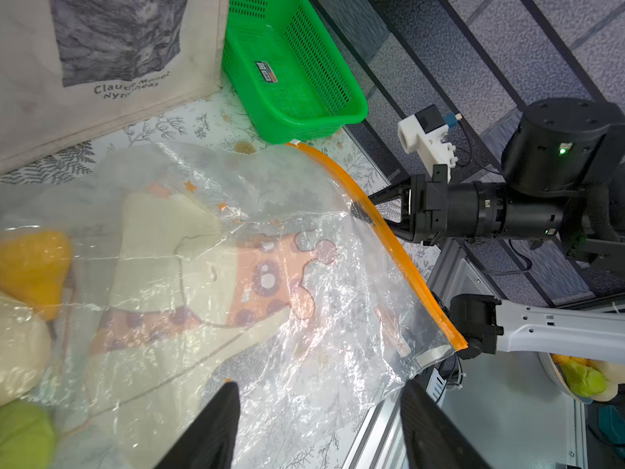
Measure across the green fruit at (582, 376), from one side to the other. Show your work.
Real size ≈ 7.1 cm
Edges: (576, 394), (587, 366)
Size in pixels = √((587 − 576)² + (394 − 366)²) = 30 px
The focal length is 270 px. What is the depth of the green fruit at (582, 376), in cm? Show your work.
Distance from the camera = focal length × real size ÷ size in pixels = 270 × 7.1 ÷ 30 = 63.9 cm
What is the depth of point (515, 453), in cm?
55.5
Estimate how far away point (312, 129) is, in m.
0.482
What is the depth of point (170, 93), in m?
0.420
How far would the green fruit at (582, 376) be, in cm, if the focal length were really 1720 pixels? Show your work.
Distance from the camera = focal length × real size ÷ size in pixels = 1720 × 7.1 ÷ 30 = 407.1 cm
